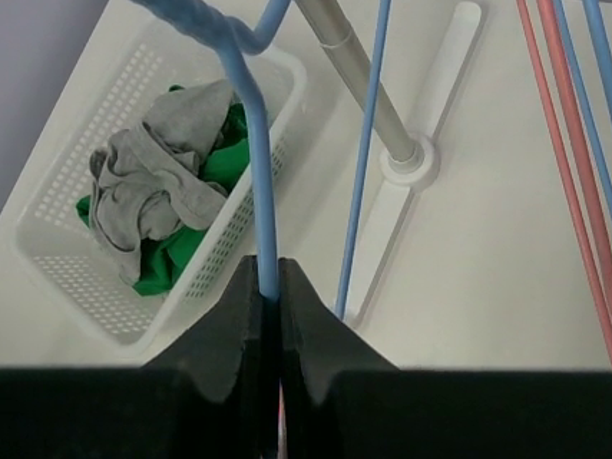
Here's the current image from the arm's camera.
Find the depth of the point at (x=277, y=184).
Close to 25.4 inches.
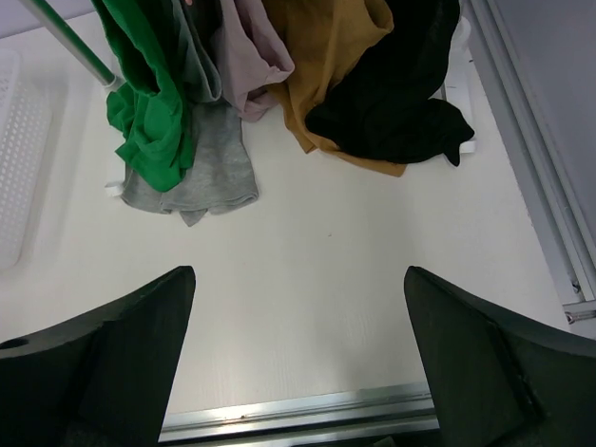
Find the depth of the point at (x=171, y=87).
Close to 14.3 inches.
